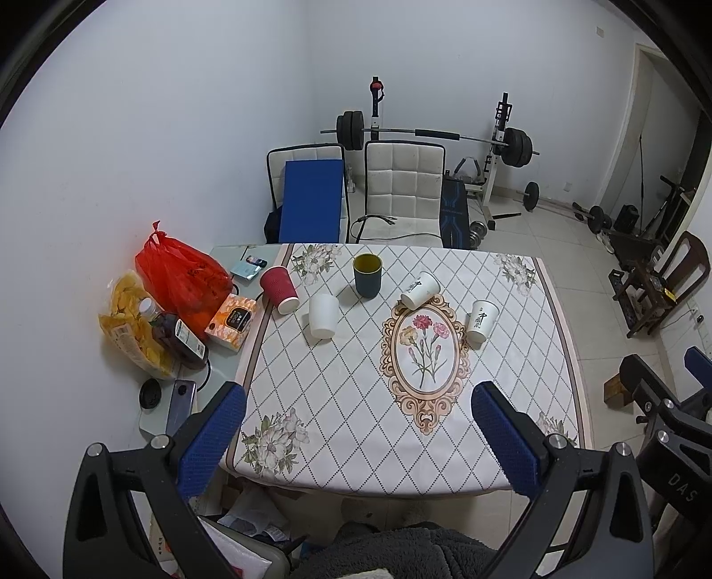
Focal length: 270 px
[request] If you measured from the camera, how much farther would the spot at (241, 96) be than the plain white cup at (323, 316) (mm)?
[reply] about 199 mm
[request] Depth of the bottle at (175, 336) from the viewer (mm)?
[reply] about 497 mm
[request] Checking: how far is the barbell rack at (498, 142) from my camera right now (mm)?
[reply] about 1673 mm
[request] Depth estimate for the red bag at (182, 276), please. In mm, please.
[reply] about 586 mm
[request] Find the distance between the spot at (484, 156) and the camera. In mm, please.
[reply] about 2066 mm
[request] Find the real distance, not the image one, between the patterned tablecloth at (356, 392) and the spot at (455, 241). In mm, please.
[reply] about 1488 mm
[request] What is the Euclidean distance between the red ribbed cup at (280, 289) and the bottle at (175, 336) (mm)?
[reply] about 291 mm
